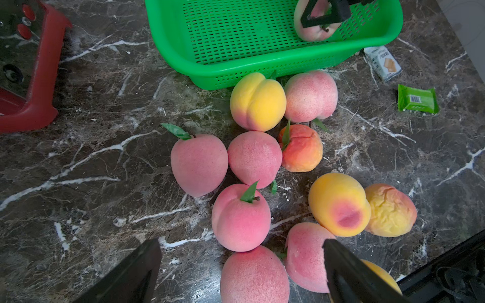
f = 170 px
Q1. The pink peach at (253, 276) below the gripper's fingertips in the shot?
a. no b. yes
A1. b

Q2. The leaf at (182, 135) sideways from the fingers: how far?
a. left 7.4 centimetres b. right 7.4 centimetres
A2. a

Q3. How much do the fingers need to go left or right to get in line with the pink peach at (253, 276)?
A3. right 1.4 centimetres

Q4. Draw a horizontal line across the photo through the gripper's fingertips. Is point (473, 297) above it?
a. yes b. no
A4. b

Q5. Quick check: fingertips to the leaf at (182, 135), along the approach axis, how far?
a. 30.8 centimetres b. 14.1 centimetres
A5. b

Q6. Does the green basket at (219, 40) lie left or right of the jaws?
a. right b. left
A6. b

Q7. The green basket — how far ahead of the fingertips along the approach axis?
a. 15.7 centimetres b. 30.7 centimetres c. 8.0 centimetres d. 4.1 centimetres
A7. b

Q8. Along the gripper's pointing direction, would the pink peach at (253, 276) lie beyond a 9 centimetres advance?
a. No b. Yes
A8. a

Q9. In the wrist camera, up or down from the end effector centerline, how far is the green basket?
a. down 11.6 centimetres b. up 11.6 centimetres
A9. b

